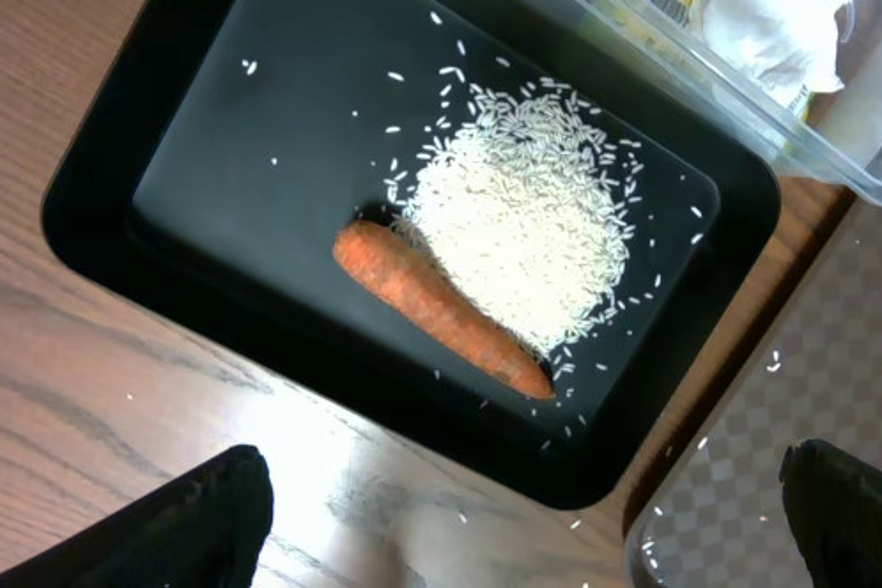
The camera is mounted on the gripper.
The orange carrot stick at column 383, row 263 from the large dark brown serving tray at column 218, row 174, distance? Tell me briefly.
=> Looks like 3.6 inches.
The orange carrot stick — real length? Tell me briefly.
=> Around 5.0 inches, longest side.
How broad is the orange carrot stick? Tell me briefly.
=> That'd be about 0.9 inches.
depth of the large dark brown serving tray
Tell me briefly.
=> Its depth is about 10.5 inches.
